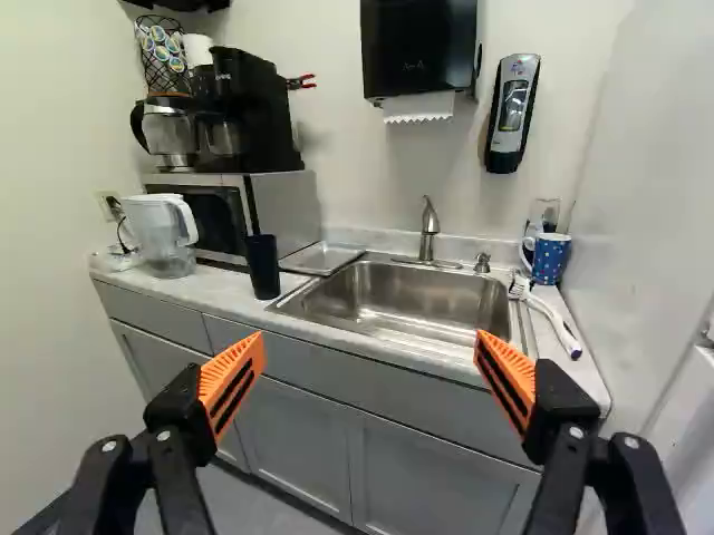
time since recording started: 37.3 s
Question: delta depth the sink seen at (402, 302) vs the point seen at (513, 112)?
Answer: 234 mm

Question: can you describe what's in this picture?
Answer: a small kitchenette with a metal sink, grey cabinets, a microwave with a coffee maker on top, and wall dispensers, seen between two orange-tipped gripper fingers.

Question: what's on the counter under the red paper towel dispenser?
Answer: the dispenser is black, and a metal sink is below it

Question: Determine whether the white handle seen at (555, 326) is positioned farther from the camera than the microwave seen at (285, 205).
Answer: Nope

Question: Depth check: is the point at (349, 167) in front of the bench seen at (218, 292) from the camera's point of view?
Answer: Nope

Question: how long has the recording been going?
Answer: 37.3 s

Question: How far away does the point at (596, 235) sit from the point where this was shot?
Answer: 579 mm

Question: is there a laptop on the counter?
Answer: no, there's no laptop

